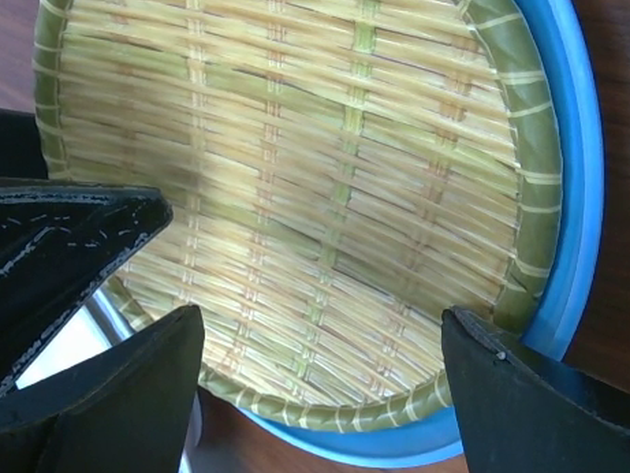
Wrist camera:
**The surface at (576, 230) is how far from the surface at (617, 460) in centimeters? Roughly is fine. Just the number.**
7

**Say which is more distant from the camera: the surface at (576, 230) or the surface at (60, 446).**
surface at (576, 230)

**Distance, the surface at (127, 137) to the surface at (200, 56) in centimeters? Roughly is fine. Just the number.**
5

